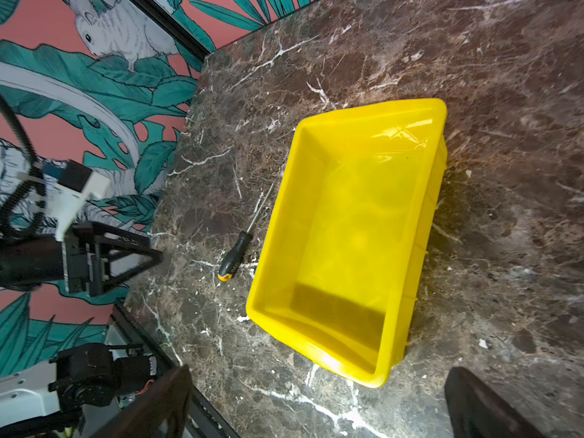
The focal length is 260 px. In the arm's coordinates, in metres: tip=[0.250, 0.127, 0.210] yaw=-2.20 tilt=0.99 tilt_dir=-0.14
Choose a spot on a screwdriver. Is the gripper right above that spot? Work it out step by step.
Screwdriver: at (234, 256)
Where the gripper would land: (431, 352)
Offset right in the picture: about -0.283 m
Offset up in the picture: about 0.130 m
Picture right, in the arm's axes = (cos(yaw), sin(yaw)) = (cos(-2.20), sin(-2.20)) = (-0.589, -0.808)
Picture up, in the arm's axes = (-sin(yaw), cos(yaw)) = (0.808, -0.589)
Move = offset right * picture right + offset up * picture up = -0.283 * (-0.589, -0.808) + 0.130 * (0.808, -0.589) = (0.272, 0.152) m
Target = tip + move = (0.250, 0.127) + (0.272, 0.152) = (0.522, 0.279) m
Length of the move = sqrt(0.272^2 + 0.152^2) = 0.312 m
Lined up (within 0.02 m)? 0.312 >= 0.02, so no
